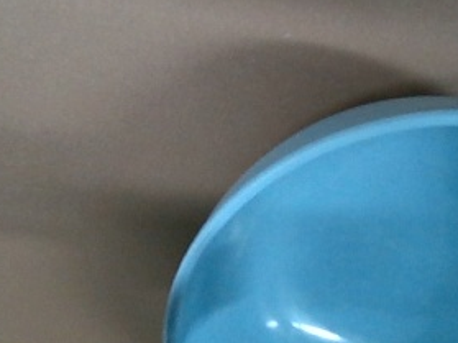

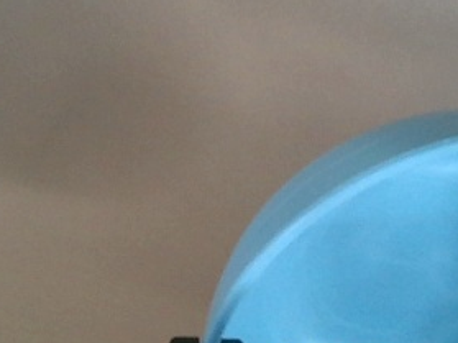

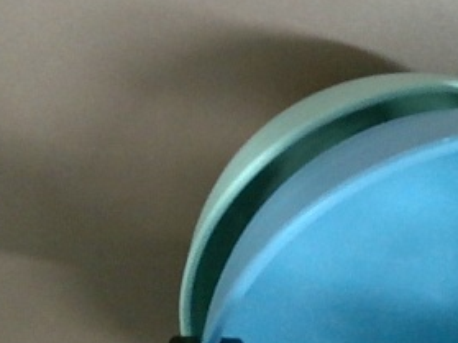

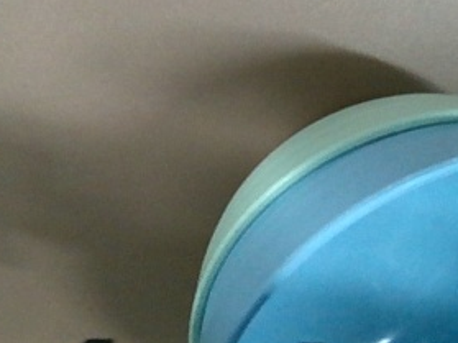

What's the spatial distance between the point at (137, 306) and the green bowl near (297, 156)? Approximately 0.099 m.
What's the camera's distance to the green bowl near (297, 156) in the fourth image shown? Close to 0.165 m.
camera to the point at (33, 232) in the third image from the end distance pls 0.428 m from the camera.
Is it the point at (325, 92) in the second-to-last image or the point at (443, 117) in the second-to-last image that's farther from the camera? The point at (325, 92) in the second-to-last image, I'd say.
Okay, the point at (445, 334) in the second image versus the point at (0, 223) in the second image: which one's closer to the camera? Pretty sure it's the point at (445, 334) in the second image.
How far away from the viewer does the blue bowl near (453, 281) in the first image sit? 0.209 m, roughly.
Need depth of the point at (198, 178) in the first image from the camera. Roughly 0.204 m.
